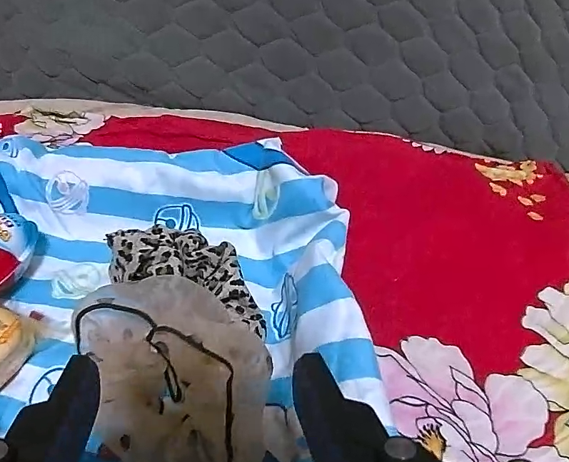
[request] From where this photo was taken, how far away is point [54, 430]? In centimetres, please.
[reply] approximately 7.6 centimetres
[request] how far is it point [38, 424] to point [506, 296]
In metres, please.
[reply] approximately 0.299 metres
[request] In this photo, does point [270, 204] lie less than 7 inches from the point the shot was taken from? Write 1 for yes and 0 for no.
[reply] 0
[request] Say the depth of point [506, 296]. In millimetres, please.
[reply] approximately 286 millimetres
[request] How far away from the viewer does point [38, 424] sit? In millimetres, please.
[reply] approximately 77 millimetres
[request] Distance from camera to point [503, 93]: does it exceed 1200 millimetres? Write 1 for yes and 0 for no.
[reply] 0
